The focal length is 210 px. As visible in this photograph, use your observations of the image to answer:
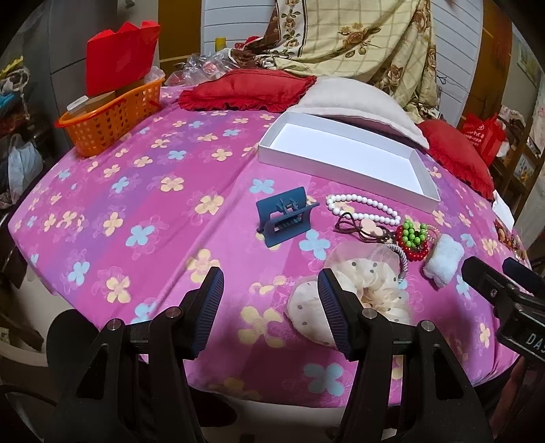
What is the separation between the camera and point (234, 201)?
0.923ft

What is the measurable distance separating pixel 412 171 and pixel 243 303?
17.96 inches

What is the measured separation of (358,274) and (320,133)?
0.382 m

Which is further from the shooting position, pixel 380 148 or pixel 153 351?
pixel 380 148

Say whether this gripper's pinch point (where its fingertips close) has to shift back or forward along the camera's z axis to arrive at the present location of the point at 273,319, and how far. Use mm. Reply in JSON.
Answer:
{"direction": "forward", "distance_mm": 53}

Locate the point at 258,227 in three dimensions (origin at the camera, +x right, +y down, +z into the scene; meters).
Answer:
(-0.013, 0.005, 0.257)

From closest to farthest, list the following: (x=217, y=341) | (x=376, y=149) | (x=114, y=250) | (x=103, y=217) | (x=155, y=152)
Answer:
(x=217, y=341) → (x=114, y=250) → (x=103, y=217) → (x=155, y=152) → (x=376, y=149)

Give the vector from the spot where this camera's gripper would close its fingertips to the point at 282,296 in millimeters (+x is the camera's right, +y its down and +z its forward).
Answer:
(13, 38, 70)

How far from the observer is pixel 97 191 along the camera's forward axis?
0.281m

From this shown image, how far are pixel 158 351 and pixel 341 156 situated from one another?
421mm

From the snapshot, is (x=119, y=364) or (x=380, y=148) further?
(x=380, y=148)

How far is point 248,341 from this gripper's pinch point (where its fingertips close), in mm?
83

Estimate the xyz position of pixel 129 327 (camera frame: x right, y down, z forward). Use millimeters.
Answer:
(-60, 45, 67)

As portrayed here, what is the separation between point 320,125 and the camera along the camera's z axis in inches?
18.05

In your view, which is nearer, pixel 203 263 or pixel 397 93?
pixel 203 263

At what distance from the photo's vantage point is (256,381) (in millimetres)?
143

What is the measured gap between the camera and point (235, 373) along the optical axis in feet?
0.479

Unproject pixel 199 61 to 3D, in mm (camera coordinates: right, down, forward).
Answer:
(-333, -766, 734)

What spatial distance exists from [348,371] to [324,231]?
0.169m

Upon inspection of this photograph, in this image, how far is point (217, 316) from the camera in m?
0.180

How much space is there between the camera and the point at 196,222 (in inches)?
9.92

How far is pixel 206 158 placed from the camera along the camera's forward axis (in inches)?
13.91

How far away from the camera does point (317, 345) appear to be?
168mm

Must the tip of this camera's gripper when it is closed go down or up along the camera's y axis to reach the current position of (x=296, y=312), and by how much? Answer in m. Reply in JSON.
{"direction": "down", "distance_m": 0.043}

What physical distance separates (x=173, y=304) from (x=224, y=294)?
54 mm

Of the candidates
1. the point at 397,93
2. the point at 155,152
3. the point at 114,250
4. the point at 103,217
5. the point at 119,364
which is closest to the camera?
the point at 119,364

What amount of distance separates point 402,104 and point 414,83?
0.152m
